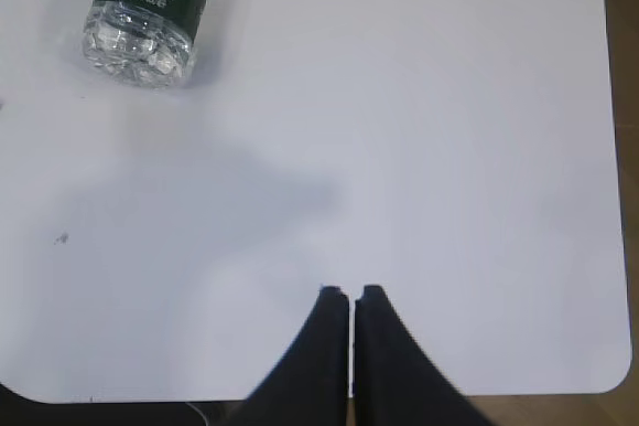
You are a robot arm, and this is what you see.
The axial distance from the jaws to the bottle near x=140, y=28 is 9.1 inches.
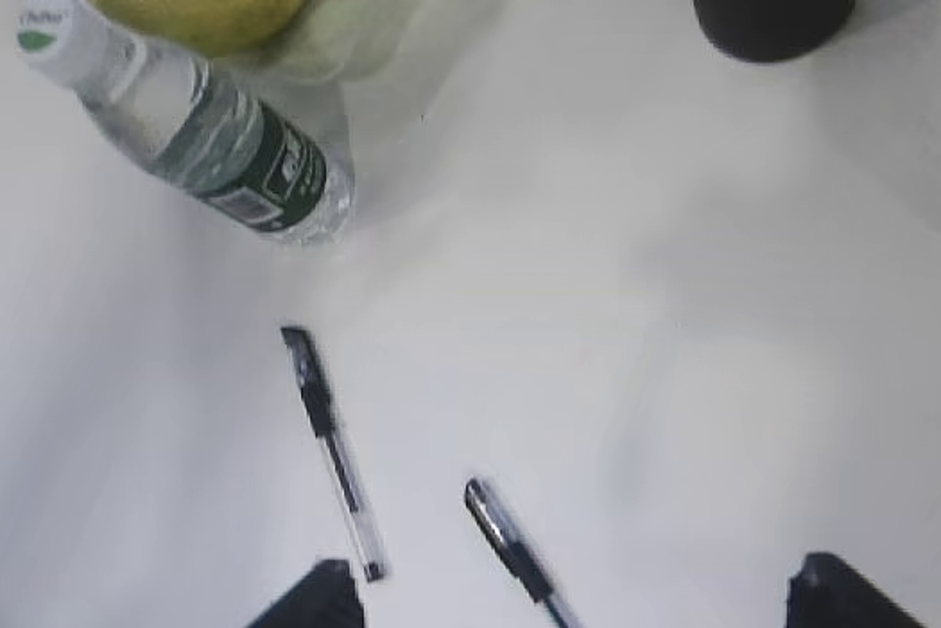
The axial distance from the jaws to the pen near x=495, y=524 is 10.2 inches.
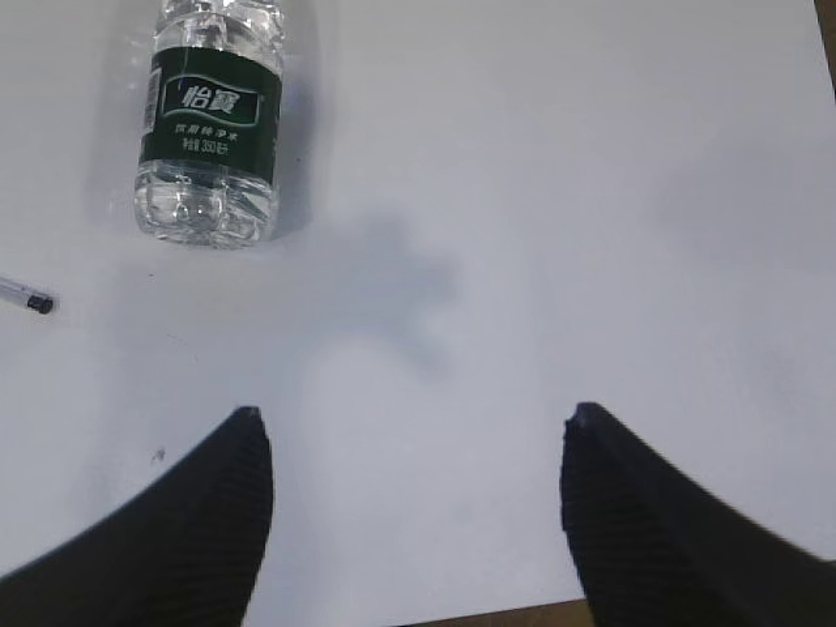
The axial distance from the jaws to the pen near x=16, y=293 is 8.1 inches.
